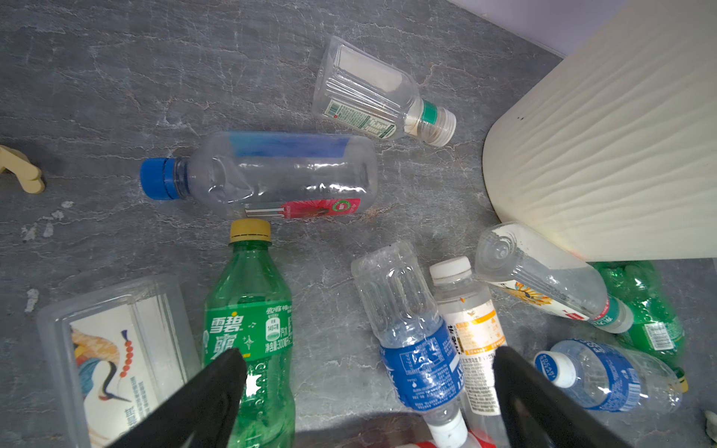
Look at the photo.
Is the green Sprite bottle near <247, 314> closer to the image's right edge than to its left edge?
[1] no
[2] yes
1
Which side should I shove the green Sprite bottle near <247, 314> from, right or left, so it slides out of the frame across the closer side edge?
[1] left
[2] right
2
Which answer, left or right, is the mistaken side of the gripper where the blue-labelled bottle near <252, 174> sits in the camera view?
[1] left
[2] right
2
